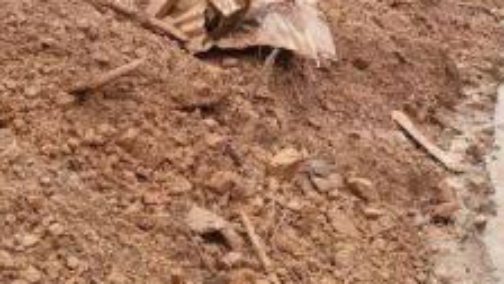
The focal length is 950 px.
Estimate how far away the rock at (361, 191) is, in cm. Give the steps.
Edges: (345, 177), (378, 201)
Real size ≈ 38.6 cm
Size in pixels = sqrt((378 - 345)^2 + (201 - 177)^2) = 41 px
Depth = focal length * real size / size in pixels = 950 * 38.6 / 41 = 894.4 cm
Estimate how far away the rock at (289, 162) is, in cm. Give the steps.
Edges: (268, 162), (304, 162)
Real size ≈ 33.5 cm
Size in pixels = 304 - 268 = 36 px
Depth = focal length * real size / size in pixels = 950 * 33.5 / 36 = 884.0 cm
